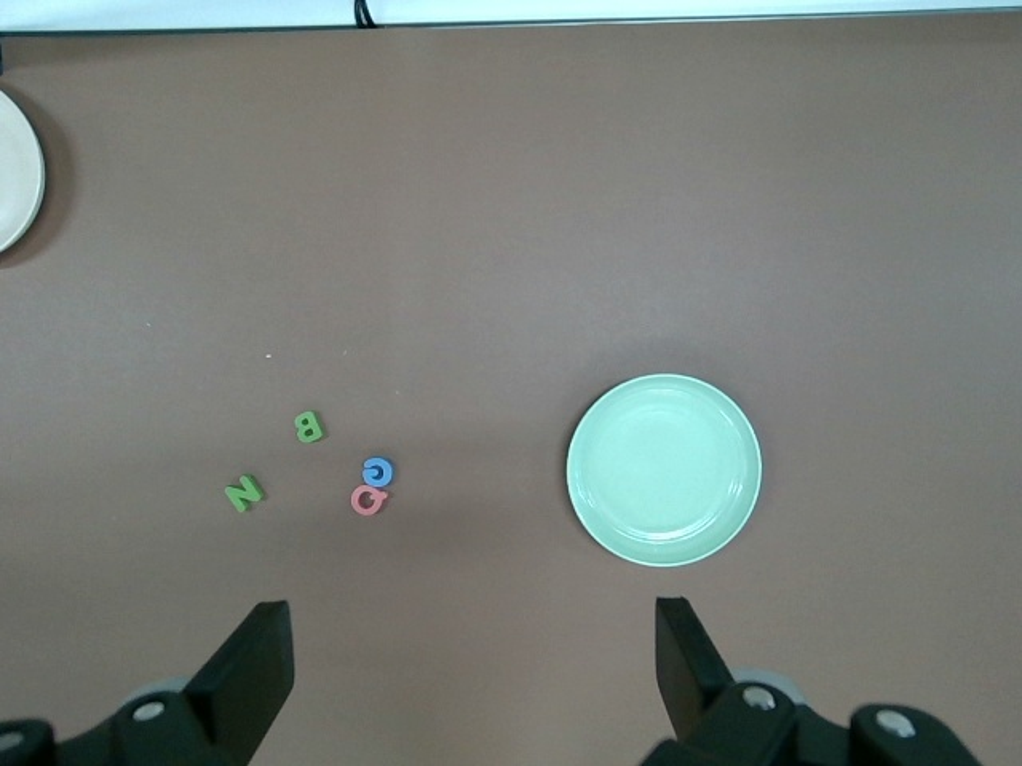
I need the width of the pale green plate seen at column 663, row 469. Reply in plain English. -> Width-wise, the pale green plate seen at column 663, row 469 comes in at 19.8 cm.
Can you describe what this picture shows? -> A black gripper is above a brownish-grey surface with a pale green plate, four small colourful letter or number shapes, and part of a white round object at the left edge.
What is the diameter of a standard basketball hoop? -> 18 inches, about 46 cm.
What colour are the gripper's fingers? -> Black.
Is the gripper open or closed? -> It is open.
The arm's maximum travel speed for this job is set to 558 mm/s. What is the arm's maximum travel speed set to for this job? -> The maximum travel speed is set to 558 mm/s.
